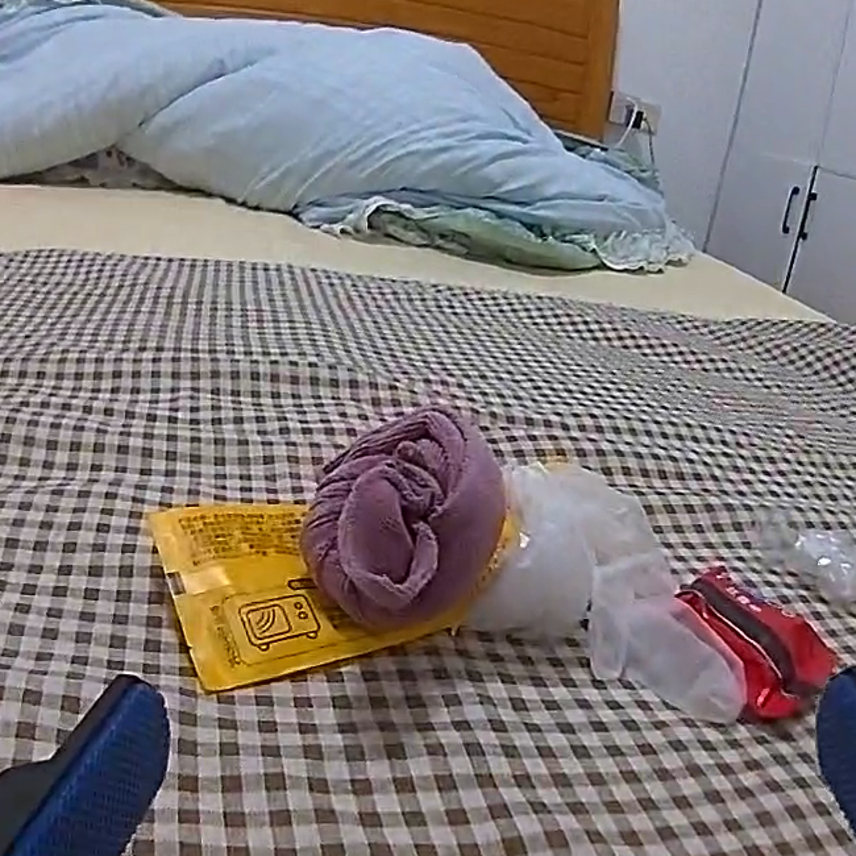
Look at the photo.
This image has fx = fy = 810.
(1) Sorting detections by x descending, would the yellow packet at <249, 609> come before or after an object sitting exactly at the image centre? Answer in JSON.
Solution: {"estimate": "after"}
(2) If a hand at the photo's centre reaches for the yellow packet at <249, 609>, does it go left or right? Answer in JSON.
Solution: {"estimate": "left"}
